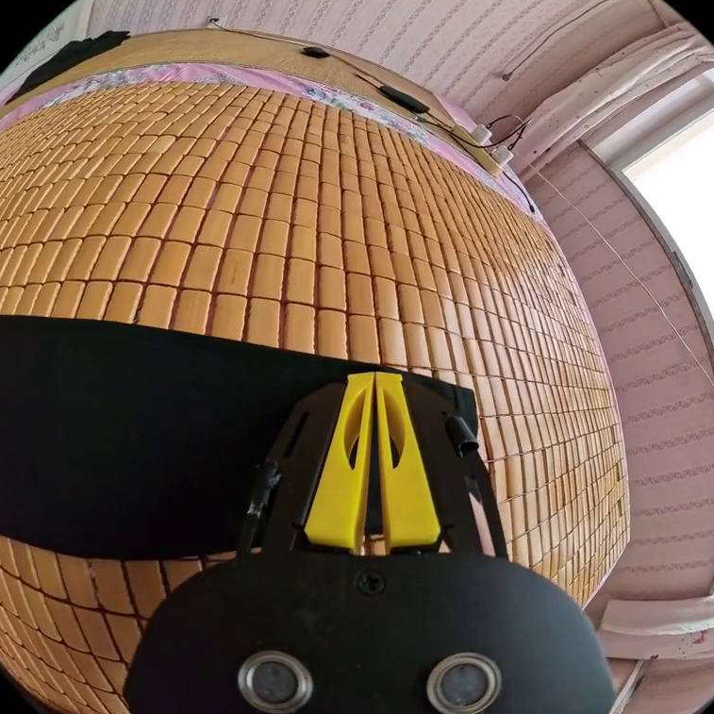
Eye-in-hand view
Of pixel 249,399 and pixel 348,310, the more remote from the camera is pixel 348,310.
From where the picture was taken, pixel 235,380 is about 145 mm away.
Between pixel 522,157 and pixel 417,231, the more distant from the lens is pixel 522,157.
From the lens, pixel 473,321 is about 280 mm away.
